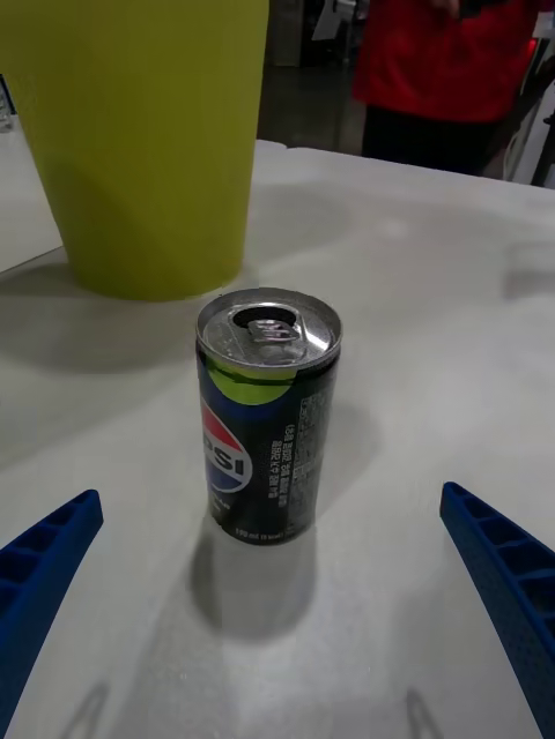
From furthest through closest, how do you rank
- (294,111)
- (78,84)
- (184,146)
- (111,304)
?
(294,111)
(111,304)
(184,146)
(78,84)

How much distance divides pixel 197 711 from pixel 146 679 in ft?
0.071

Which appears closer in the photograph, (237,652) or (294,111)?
(237,652)

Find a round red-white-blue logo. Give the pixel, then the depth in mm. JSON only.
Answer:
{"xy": [227, 457], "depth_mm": 172}

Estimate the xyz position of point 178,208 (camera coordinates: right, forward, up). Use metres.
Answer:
(-0.069, 0.323, 0.117)

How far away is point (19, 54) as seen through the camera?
0.263 meters

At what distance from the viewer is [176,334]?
0.331m

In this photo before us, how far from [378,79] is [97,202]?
108.5cm

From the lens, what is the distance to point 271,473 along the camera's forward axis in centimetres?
17.2

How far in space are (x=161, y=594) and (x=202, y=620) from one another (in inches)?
0.82

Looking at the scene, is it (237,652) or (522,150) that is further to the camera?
(522,150)

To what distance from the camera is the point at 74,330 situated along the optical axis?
328 mm

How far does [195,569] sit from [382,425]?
13.2cm

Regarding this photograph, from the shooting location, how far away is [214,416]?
0.162 metres

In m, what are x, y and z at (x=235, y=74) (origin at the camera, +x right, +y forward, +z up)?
(-0.026, 0.291, 0.192)

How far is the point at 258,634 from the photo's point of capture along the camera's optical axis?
175 millimetres

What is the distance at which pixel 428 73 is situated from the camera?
3.512 feet

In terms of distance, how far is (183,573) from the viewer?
19.2cm
